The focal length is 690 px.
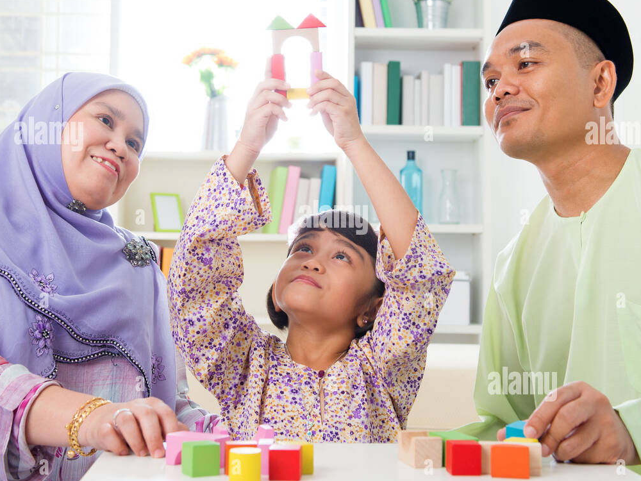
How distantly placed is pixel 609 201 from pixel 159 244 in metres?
2.46

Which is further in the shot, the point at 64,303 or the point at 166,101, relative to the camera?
the point at 166,101

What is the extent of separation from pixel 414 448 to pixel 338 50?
10.1 feet

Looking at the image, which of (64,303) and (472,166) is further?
(472,166)

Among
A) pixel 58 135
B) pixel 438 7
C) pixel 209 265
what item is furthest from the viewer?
pixel 438 7

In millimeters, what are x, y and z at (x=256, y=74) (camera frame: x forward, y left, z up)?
(3633, 334, 872)

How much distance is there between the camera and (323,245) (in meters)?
1.42

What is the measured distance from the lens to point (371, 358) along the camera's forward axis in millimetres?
1361

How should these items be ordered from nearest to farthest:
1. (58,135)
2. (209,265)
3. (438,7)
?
(209,265) → (58,135) → (438,7)

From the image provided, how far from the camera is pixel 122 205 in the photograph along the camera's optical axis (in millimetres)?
3405

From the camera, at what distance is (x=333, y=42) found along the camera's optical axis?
143 inches

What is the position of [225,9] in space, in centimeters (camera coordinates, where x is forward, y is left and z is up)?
(368, 50, 123)

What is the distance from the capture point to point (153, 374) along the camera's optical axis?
60.8 inches

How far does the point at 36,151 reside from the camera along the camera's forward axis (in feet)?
4.86

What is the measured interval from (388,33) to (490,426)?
2331mm

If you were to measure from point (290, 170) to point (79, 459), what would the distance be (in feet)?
7.08

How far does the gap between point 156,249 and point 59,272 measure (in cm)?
45

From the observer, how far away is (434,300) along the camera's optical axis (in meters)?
1.26

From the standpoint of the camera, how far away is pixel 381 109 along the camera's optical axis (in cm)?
329

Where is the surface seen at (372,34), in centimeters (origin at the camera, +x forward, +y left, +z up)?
(324, -25, 96)

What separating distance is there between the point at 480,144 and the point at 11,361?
252 centimetres

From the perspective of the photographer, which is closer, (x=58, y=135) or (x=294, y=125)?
(x=58, y=135)

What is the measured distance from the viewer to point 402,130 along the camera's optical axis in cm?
324
